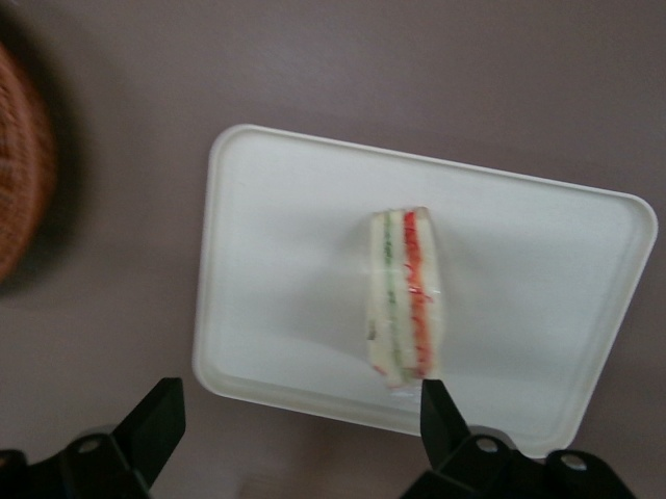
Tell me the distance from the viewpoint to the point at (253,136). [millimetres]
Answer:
About 345mm
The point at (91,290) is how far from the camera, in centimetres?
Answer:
About 40.0cm
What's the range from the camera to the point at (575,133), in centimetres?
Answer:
About 32.3cm
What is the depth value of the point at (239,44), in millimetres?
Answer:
About 328mm
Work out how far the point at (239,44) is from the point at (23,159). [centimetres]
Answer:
About 19.1cm
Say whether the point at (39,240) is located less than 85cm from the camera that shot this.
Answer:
Yes
